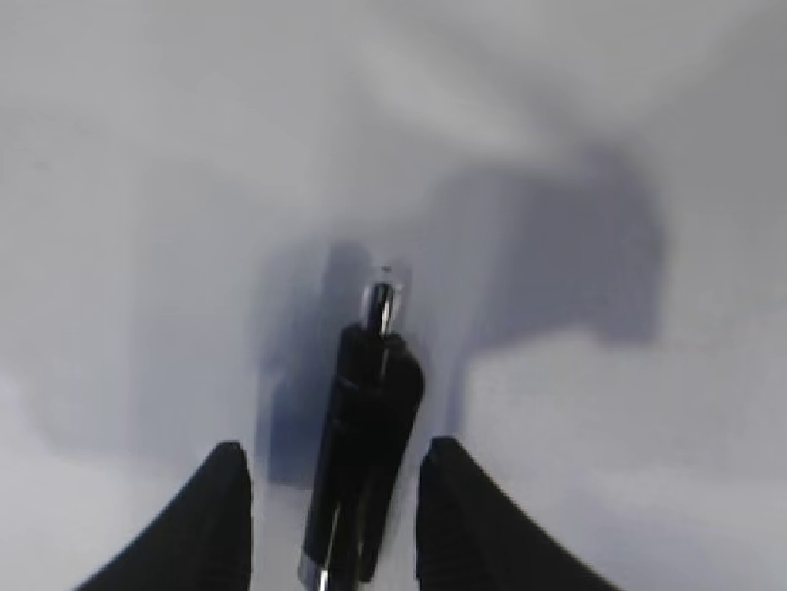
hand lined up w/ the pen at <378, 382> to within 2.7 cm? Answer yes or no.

yes

